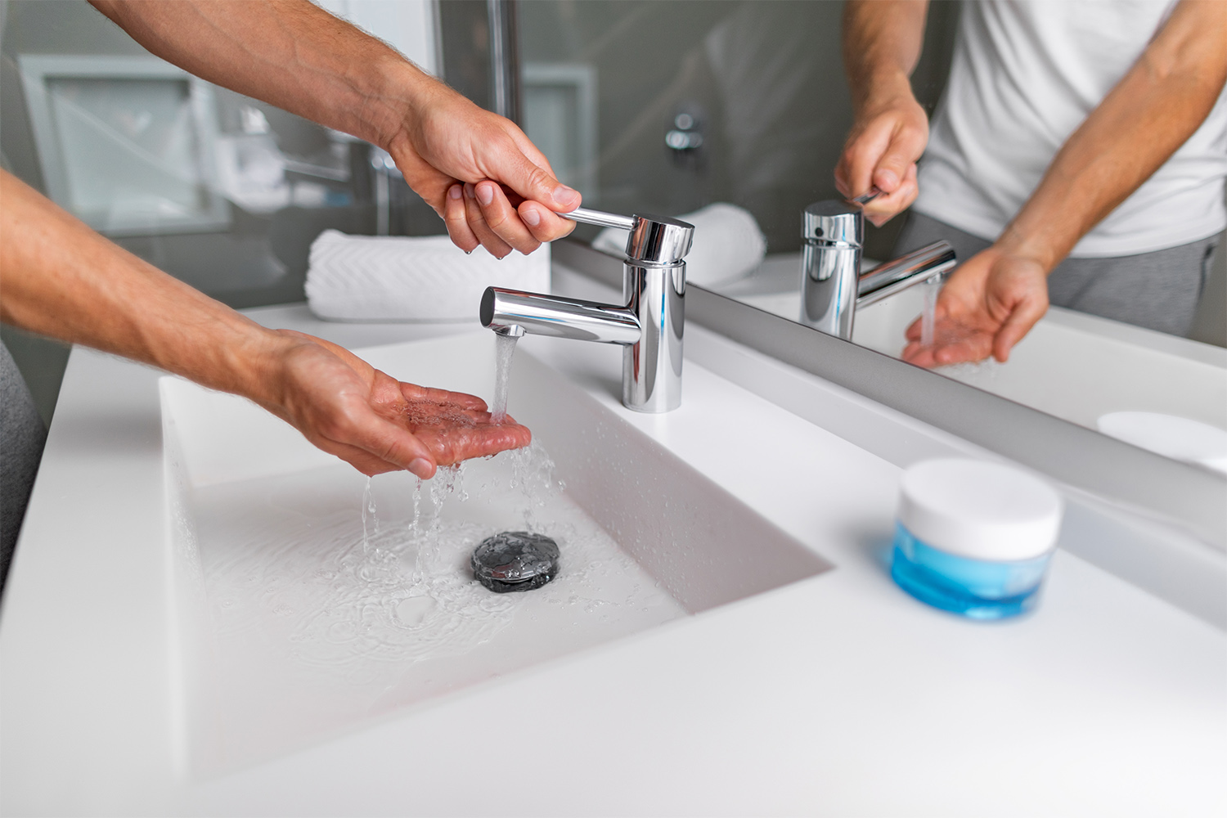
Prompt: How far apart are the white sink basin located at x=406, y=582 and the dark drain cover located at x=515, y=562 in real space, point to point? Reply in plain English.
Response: About 7.4 cm, straight-line.

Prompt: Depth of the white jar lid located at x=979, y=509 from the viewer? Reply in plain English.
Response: Maybe 53.4 cm.

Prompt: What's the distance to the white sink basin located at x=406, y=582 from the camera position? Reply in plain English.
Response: 76.0 cm.

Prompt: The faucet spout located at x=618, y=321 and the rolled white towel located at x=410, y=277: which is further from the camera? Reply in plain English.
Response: The rolled white towel is deeper.

